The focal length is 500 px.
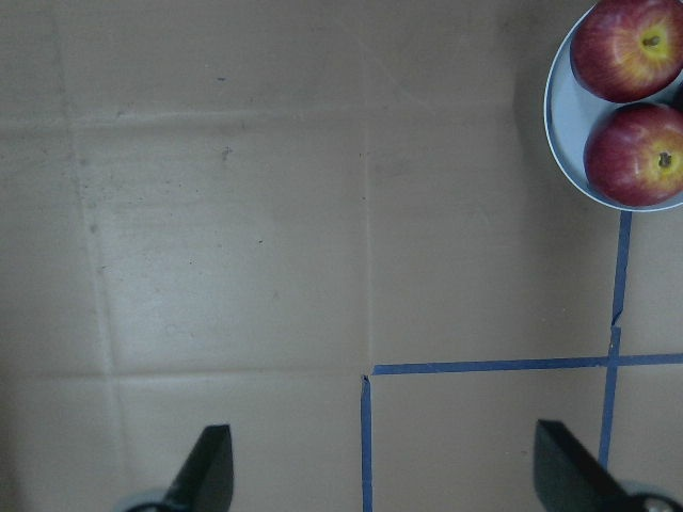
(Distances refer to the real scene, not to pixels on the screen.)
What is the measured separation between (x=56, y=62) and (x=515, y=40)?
1.248ft

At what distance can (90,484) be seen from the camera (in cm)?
49.5

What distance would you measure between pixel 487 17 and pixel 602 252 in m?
0.229

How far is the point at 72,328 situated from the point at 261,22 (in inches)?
12.61

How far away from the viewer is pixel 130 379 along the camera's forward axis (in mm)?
470

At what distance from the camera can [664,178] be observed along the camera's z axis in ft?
1.180

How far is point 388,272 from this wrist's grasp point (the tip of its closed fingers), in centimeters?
29.5

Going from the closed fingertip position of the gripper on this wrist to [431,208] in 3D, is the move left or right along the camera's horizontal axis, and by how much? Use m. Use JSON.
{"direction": "right", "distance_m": 0.066}

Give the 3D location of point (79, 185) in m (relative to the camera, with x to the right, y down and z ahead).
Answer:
(-0.229, -0.063, 0.429)

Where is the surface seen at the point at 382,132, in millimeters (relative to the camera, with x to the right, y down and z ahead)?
(34, -107, 423)

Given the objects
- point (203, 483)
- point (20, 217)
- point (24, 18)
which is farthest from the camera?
point (20, 217)

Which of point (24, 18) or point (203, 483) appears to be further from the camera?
point (24, 18)

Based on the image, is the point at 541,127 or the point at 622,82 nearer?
the point at 622,82

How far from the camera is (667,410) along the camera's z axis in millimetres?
484

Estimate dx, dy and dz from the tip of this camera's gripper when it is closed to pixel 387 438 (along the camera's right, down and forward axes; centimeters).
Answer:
(3.2, 12.1, 32.8)

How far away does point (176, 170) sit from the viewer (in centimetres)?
42.8

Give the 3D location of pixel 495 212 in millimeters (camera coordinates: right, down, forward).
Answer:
(135, -40, 439)

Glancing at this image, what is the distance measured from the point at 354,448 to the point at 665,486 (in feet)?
1.058

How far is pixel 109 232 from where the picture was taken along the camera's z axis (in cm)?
43.9

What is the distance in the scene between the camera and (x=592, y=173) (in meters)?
0.398

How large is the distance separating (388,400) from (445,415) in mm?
58

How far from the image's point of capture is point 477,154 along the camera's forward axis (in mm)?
428

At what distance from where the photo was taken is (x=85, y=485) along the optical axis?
495 mm

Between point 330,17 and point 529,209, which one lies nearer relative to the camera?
point 330,17

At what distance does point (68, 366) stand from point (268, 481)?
22.3 centimetres

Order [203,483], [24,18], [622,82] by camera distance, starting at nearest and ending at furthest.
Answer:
[203,483] → [622,82] → [24,18]

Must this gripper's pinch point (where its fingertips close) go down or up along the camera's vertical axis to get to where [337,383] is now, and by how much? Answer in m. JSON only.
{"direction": "down", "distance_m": 0.063}
